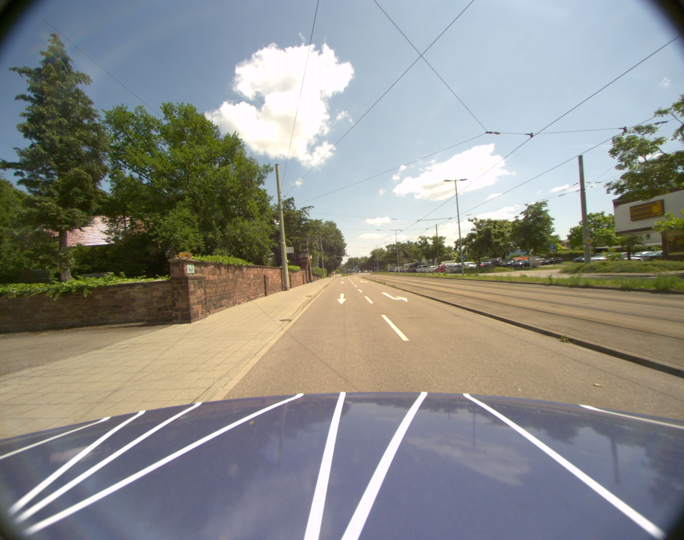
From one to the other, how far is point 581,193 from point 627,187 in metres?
7.87

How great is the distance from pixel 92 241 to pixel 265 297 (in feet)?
108

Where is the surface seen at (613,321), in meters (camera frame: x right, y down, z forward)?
(6.56, 1.19, 5.84)

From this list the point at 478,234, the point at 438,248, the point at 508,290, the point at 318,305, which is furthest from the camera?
the point at 438,248

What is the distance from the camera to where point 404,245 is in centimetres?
7867

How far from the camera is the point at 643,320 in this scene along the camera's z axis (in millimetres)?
5774

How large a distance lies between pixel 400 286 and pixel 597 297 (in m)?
12.5

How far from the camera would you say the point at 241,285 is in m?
12.1

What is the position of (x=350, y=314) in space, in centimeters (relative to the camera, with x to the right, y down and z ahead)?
(28, 154, 888)

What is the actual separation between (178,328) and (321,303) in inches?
250

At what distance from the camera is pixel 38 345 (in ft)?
21.4

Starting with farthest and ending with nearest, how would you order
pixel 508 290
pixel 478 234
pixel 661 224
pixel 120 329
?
pixel 478 234
pixel 661 224
pixel 508 290
pixel 120 329

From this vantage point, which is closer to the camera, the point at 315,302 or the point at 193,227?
the point at 315,302

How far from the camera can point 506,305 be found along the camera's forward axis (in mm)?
8859

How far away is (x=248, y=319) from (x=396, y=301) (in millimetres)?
6793

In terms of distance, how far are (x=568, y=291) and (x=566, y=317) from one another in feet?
20.5

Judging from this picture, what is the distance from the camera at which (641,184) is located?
14.7 metres

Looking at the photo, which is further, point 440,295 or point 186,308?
point 440,295

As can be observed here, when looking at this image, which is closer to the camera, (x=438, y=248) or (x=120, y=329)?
(x=120, y=329)

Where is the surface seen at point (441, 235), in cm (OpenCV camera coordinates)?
(2391, -897, 5873)

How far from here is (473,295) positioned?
11822mm

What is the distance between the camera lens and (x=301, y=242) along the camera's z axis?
37878mm

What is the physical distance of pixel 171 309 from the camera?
7613mm
